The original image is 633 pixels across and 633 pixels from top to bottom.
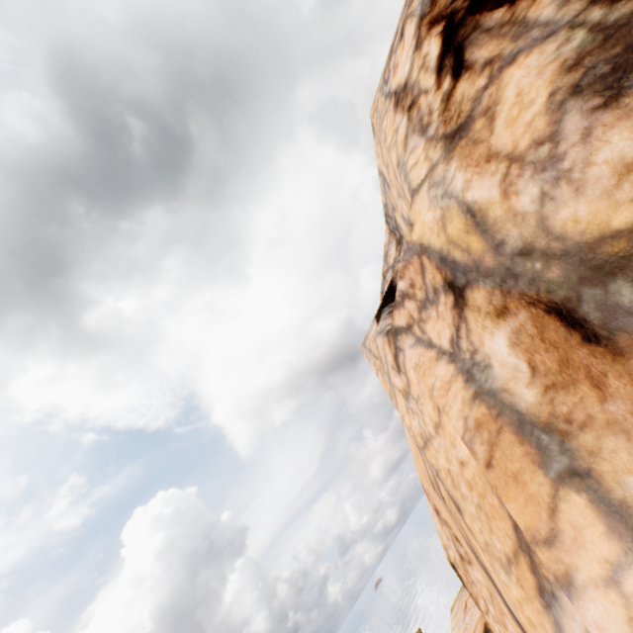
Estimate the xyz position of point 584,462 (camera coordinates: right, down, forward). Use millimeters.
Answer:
(1659, 905, 1963)

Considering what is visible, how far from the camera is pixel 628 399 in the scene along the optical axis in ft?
5.94

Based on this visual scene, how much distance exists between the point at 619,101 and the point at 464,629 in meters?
16.1

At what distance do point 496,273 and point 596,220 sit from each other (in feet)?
2.65

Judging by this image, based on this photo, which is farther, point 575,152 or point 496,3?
point 496,3

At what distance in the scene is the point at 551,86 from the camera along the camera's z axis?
6.29ft

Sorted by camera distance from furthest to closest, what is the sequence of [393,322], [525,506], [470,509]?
[393,322]
[470,509]
[525,506]

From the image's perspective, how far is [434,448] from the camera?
13.0ft

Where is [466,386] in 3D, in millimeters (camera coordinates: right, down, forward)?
(1414, 658, 2986)

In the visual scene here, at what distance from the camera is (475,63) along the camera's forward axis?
2.58m

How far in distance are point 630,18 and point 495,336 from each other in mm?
2024

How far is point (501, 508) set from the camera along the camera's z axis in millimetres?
2713

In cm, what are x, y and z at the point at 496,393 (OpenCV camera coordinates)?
(151, 65, 267)

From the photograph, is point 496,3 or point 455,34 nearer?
point 496,3

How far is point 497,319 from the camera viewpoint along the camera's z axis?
2590 millimetres

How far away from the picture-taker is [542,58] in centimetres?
205

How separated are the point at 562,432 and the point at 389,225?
6.62 metres

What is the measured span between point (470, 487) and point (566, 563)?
1311 mm

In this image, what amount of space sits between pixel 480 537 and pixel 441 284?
2.68 metres

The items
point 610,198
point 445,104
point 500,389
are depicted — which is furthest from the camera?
point 445,104

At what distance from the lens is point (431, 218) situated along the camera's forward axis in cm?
304

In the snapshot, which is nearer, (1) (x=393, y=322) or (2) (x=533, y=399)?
(2) (x=533, y=399)

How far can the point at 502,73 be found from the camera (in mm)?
2285
